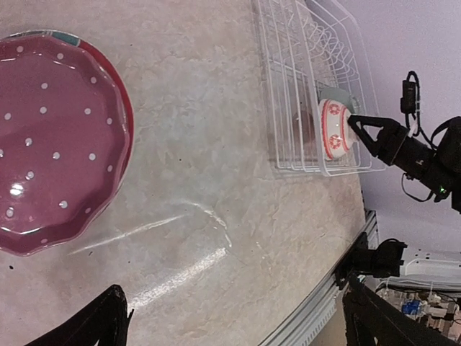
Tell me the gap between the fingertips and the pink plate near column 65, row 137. approx. 7.8 inches
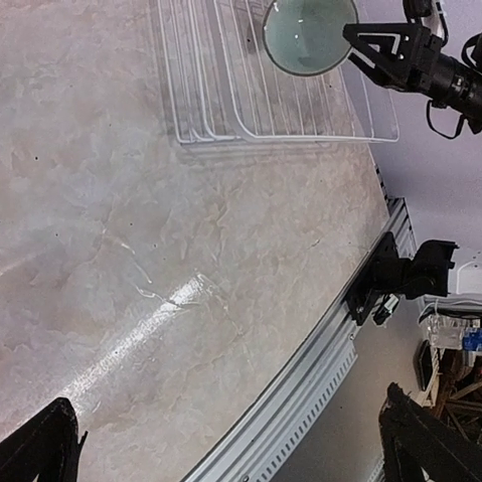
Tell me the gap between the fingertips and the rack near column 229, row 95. approx. 14.5 inches
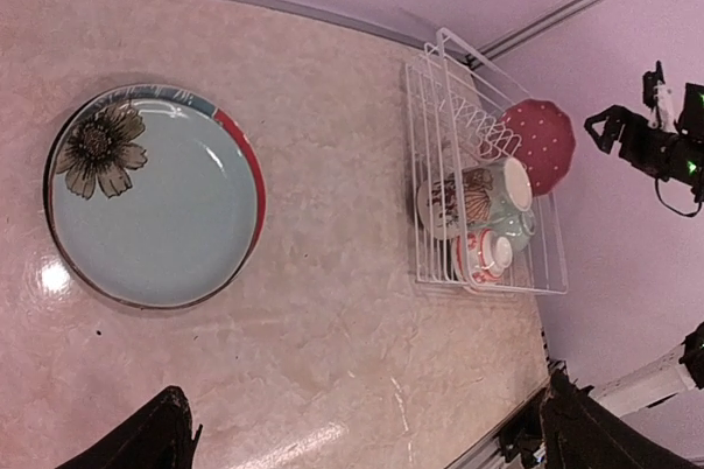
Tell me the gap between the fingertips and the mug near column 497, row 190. approx. 17.1 inches
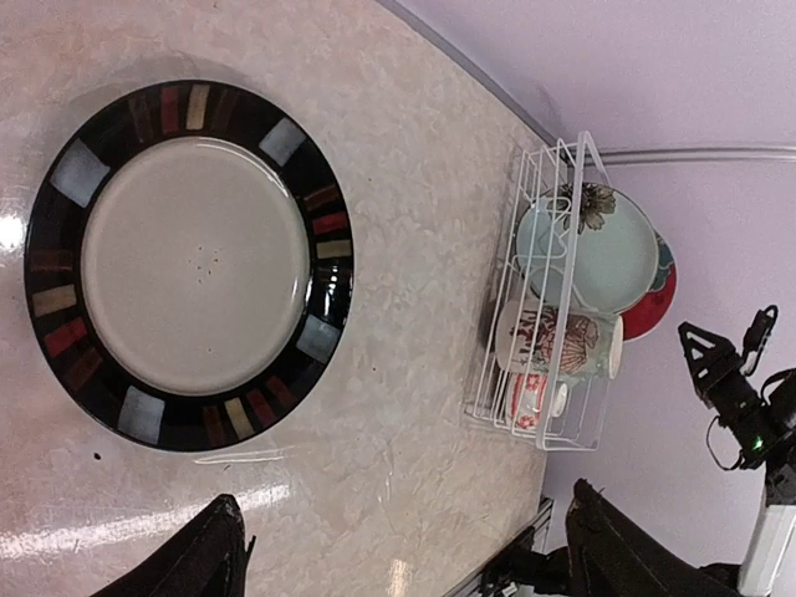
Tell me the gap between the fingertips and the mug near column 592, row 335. approx. 16.1 inches
